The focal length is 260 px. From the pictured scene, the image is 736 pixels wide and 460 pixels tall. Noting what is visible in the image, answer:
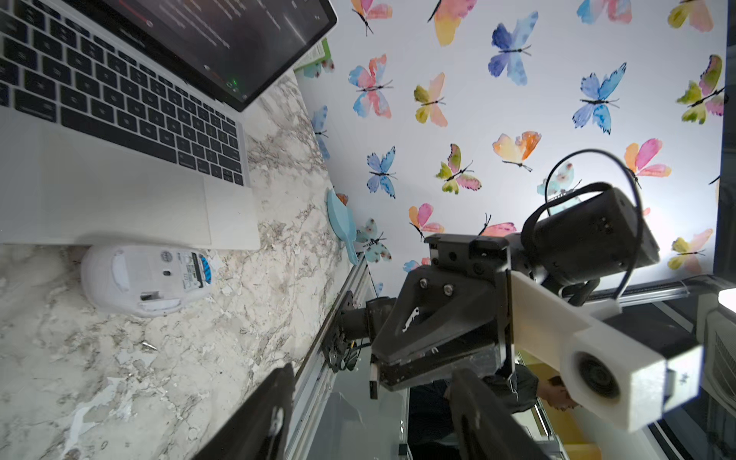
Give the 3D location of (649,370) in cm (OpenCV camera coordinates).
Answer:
(11.0, 5.0, 10.2)

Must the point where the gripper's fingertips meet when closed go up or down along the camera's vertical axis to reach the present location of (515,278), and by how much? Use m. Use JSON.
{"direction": "up", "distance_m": 0.024}

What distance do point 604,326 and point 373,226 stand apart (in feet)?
2.411

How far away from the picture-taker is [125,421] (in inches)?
8.51

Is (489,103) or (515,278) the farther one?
(489,103)

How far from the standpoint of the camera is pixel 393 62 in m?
0.682

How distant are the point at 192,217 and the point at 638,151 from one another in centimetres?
94.5

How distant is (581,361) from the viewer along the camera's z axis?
12.4 centimetres

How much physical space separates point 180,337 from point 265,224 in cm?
20.9

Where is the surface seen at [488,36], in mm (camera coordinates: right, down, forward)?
(281, -446, 620)

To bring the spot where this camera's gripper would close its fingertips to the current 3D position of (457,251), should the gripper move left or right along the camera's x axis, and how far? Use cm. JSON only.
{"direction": "right", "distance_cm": 6.1}

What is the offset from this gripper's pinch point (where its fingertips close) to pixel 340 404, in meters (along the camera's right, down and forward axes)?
(-0.064, 0.277, 0.435)

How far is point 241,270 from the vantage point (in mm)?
369

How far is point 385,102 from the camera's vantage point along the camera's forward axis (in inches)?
28.31

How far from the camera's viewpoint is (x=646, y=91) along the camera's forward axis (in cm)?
59.5

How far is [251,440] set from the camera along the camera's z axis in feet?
0.221

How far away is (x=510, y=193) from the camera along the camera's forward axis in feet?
2.379

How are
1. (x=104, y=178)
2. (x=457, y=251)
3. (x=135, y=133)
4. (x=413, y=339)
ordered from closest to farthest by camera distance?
1. (x=413, y=339)
2. (x=457, y=251)
3. (x=104, y=178)
4. (x=135, y=133)

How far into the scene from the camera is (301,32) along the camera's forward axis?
351 mm

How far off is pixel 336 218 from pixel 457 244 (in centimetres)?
54.0

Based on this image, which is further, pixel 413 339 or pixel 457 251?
pixel 457 251

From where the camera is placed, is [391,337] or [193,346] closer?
[391,337]

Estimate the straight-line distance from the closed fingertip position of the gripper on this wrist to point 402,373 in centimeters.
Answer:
5.6

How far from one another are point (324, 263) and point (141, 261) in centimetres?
40.4

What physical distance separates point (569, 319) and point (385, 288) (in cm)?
78.5

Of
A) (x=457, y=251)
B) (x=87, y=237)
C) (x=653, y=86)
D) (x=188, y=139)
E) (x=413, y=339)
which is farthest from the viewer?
(x=653, y=86)

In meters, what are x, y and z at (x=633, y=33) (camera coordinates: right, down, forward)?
(0.578, -0.416, 0.569)
